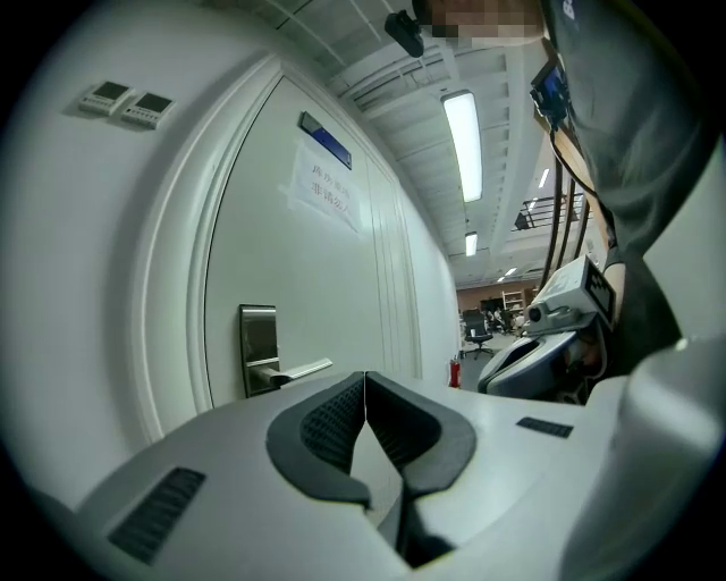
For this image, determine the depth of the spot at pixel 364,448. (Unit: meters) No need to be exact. 0.5
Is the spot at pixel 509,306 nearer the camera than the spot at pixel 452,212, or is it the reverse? spot at pixel 452,212
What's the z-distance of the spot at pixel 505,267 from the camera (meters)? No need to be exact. 3.5
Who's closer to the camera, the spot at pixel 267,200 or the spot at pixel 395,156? spot at pixel 267,200
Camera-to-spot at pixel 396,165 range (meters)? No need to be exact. 1.4
